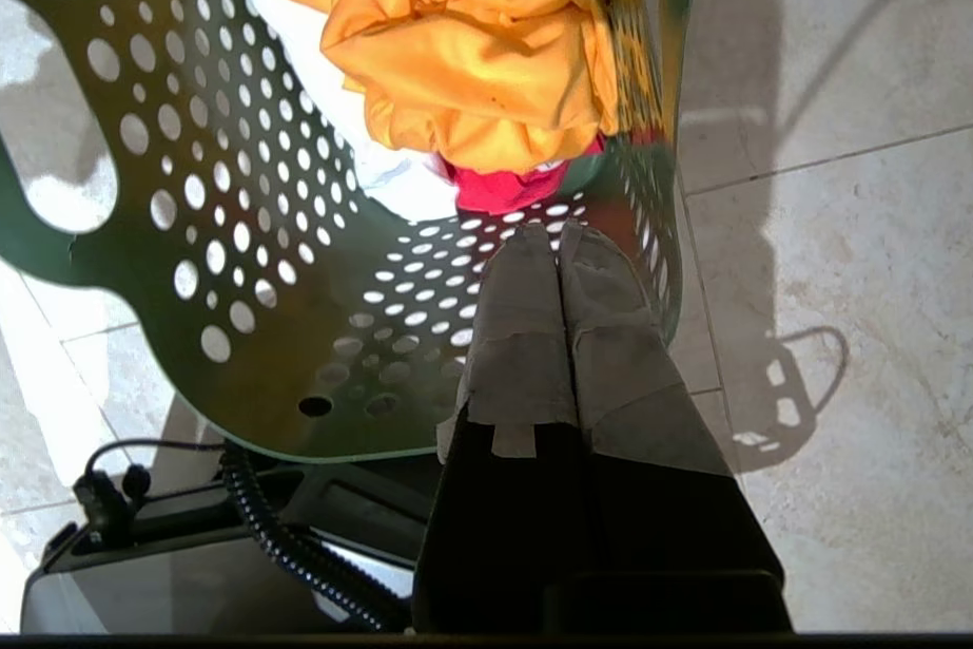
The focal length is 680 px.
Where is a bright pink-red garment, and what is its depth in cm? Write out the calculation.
Location: (499, 193)
Endpoints: (458, 189), (557, 188)
Size in pixels = sqrt((557 - 458)^2 + (189 - 188)^2) = 99 px
True size: about 8.6 cm
Distance = focal length * true size / size in pixels = 680 * 8.6 / 99 = 59.1 cm
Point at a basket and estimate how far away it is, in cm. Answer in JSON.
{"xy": [302, 297], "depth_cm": 46.9}
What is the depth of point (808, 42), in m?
0.540
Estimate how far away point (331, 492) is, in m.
0.511
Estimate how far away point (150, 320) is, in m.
0.343
